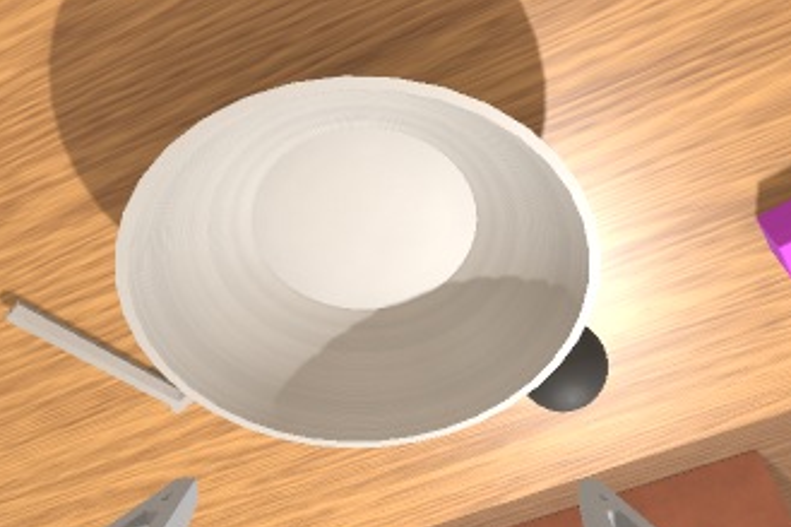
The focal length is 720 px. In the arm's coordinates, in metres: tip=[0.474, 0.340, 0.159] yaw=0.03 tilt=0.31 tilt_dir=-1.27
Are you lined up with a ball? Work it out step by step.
Ball: at (575, 376)
Where the gripper would land: (380, 206)
Error right in the image ≈ 0.059 m
Error up in the image ≈ -0.052 m
Image right, in the arm's axes = (cos(yaw), sin(yaw)) = (cos(0.03), sin(0.03)) = (1.000, 0.030)
Image up, in the arm's axes = (-sin(yaw), cos(yaw)) = (-0.030, 1.000)
Move = error right * image right + error up * image up = 0.059 * (1.000, 0.030) + (-0.052) * (-0.030, 1.000) = (0.061, -0.050) m
Target = tip + move = (0.474, 0.340) + (0.061, -0.050) = (0.535, 0.290) m
Distance to move = sqrt(0.061^2 + (-0.050)^2) = 0.079 m
Lined up (within 0.02 m)? 0.079 >= 0.02, so no
